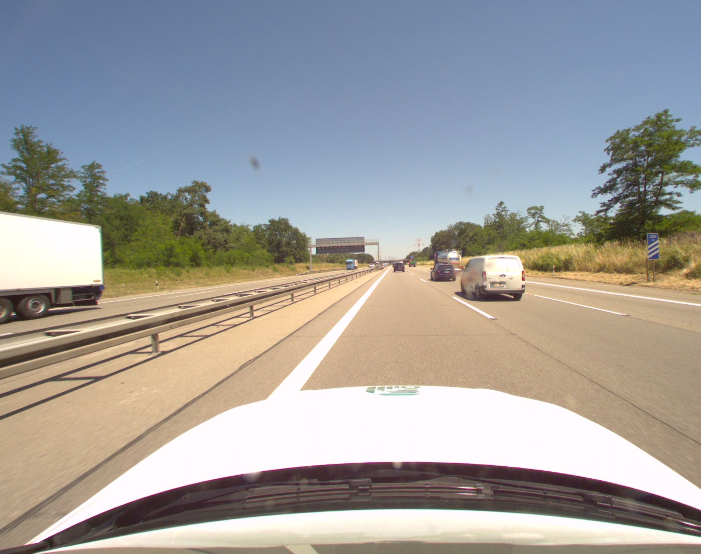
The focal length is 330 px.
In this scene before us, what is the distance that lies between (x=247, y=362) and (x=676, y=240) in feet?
102

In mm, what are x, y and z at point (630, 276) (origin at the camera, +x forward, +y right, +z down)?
(19669, 18326, 22)

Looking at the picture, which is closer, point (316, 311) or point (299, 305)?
point (316, 311)

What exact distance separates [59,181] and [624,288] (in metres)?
55.2

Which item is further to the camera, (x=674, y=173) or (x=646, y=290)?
(x=674, y=173)

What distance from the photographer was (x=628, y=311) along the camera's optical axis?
29.6 feet

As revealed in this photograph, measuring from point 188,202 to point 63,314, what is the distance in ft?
164

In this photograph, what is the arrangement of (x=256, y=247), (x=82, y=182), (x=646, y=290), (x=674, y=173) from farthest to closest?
(x=256, y=247)
(x=82, y=182)
(x=674, y=173)
(x=646, y=290)

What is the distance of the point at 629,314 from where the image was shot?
27.8ft

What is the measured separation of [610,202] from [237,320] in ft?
139

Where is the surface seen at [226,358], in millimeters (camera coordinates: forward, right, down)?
(5881, -1998, 1315)

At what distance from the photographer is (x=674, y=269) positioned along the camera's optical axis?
17285mm

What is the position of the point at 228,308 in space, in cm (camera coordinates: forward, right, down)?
(823, -279, 70)

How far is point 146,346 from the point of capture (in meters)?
7.11

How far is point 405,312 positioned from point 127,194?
55843mm

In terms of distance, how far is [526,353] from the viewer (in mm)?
5344

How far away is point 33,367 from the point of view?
404cm

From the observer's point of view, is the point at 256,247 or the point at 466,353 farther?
the point at 256,247

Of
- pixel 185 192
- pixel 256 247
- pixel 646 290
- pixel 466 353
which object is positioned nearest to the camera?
pixel 466 353

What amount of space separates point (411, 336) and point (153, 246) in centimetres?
4664

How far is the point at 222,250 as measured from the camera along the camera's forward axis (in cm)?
7298

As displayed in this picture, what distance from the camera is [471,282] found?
46.0ft

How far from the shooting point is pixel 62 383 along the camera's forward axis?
509 centimetres
